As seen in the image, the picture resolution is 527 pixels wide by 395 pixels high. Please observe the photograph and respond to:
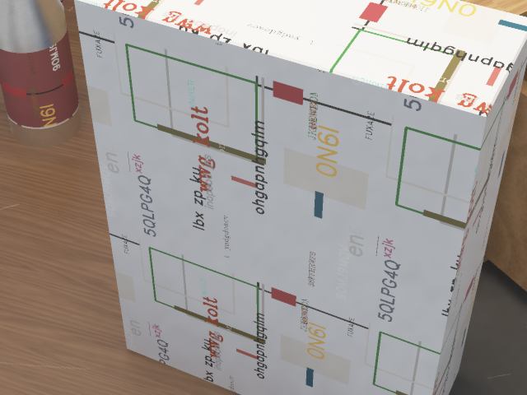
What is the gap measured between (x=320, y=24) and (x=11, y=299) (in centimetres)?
26.7

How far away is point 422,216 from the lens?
1.207ft

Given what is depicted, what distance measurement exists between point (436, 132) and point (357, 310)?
4.17 inches

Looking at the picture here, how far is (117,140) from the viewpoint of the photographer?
1.369 ft

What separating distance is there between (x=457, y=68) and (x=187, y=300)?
0.606ft

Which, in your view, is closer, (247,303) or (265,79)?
(265,79)

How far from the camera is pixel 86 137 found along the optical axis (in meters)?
0.641

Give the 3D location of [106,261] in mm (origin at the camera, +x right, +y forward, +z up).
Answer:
(-87, 566, -35)

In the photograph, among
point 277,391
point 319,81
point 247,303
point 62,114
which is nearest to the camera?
point 319,81

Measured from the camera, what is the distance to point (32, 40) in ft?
1.904

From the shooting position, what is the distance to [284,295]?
1.425 ft

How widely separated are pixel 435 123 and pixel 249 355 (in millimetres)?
181

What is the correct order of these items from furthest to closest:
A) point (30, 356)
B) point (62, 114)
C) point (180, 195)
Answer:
point (62, 114), point (30, 356), point (180, 195)

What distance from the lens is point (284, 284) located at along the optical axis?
0.429 meters

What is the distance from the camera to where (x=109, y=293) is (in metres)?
0.549

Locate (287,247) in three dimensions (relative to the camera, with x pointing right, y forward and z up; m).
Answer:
(0.010, 0.413, -0.020)

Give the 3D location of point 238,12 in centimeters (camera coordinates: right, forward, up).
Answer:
(-0.9, 36.8, 6.7)

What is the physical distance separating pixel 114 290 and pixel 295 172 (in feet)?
0.657

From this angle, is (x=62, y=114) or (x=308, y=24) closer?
(x=308, y=24)

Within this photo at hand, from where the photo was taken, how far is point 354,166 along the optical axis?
0.367 meters

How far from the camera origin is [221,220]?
421mm
